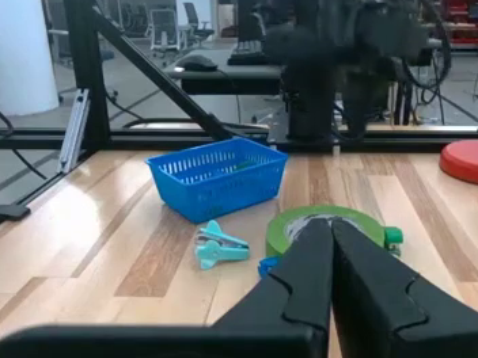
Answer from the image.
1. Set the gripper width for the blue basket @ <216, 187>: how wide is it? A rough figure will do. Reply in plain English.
The real-world width of the blue basket @ <216, 187> is close to 16 cm.
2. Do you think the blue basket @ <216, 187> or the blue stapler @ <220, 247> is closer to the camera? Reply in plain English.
Of the blue stapler @ <220, 247> and the blue basket @ <216, 187>, the one nearer the lens is the blue stapler.
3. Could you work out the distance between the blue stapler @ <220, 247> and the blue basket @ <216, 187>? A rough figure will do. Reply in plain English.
The estimated distance from the blue basket @ <216, 187> to the blue stapler @ <220, 247> is 9 cm.
